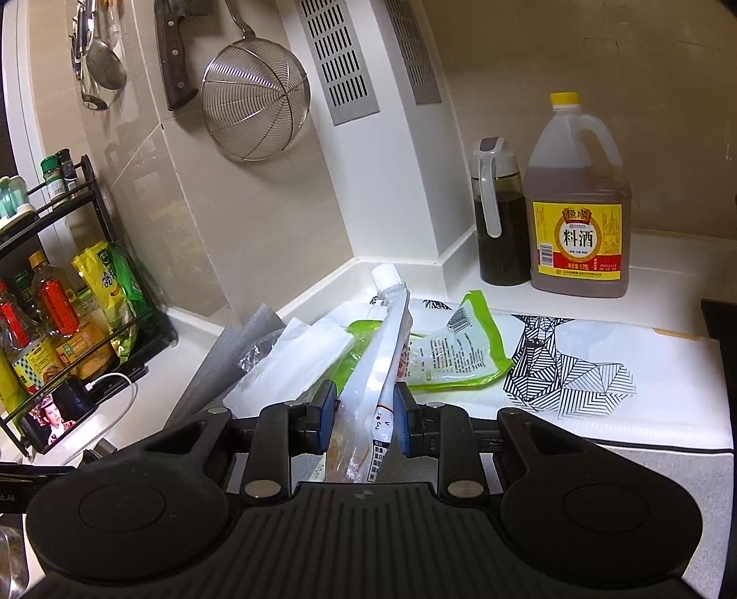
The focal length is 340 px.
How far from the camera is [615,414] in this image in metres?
0.22

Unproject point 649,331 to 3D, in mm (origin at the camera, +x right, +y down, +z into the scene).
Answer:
(272, 22, 257)

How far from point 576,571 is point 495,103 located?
0.53 meters

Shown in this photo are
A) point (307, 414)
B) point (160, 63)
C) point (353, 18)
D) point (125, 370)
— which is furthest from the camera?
point (125, 370)

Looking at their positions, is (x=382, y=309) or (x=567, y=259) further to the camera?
(x=382, y=309)

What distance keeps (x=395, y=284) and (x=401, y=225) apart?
0.31 metres

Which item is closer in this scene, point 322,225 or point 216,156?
point 216,156

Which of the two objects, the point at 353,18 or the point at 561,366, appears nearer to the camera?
the point at 561,366

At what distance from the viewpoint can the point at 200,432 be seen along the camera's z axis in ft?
0.26

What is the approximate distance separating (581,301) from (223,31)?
0.56 meters

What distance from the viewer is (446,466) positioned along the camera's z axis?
66 mm

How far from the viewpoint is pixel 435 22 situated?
38.5 centimetres

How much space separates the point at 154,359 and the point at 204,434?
24.05 inches

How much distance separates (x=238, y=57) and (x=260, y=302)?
0.30 meters

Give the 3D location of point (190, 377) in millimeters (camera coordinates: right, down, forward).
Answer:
(-274, 104, 472)

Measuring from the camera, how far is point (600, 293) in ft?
1.21

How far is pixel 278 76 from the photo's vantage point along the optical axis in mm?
319

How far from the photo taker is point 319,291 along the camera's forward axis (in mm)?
484

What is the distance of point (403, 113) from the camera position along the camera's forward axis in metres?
0.37

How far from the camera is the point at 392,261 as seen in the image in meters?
0.50

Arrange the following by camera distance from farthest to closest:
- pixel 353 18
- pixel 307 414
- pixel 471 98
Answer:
pixel 471 98 → pixel 353 18 → pixel 307 414

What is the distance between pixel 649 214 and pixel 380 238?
0.41m

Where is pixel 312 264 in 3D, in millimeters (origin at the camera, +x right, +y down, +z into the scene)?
(-80, -64, 483)
